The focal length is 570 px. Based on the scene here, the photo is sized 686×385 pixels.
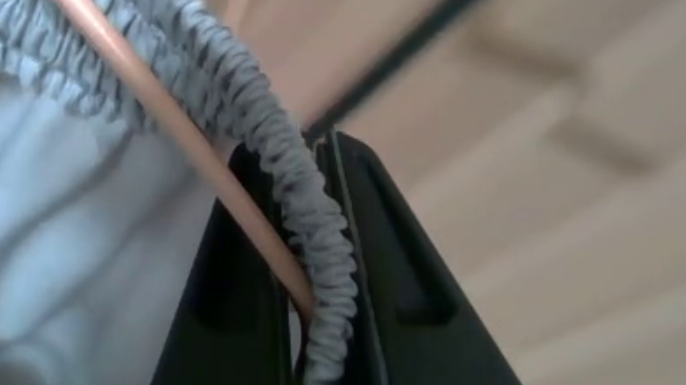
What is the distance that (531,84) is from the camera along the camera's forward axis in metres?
0.677

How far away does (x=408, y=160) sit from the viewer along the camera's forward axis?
769 millimetres

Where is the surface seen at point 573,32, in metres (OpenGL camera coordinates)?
(0.237, 0.168, -0.628)

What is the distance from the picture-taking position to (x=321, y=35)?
0.633 metres

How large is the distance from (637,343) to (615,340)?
0.029 meters

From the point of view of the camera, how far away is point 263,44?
64.8 centimetres

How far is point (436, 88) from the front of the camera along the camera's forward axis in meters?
0.692

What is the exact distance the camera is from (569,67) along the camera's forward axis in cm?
65.6

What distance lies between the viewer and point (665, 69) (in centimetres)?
63.2

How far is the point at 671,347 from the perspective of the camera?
33.76 inches

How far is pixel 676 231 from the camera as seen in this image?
2.420 ft

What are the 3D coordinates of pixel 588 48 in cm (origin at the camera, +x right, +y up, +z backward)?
(25.7, 15.4, -63.8)

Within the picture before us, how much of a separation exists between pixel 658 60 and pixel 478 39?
0.587 feet

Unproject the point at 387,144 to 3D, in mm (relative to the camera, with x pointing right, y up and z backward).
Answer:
(55, 63, -751)

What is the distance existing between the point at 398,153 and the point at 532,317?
1.087ft
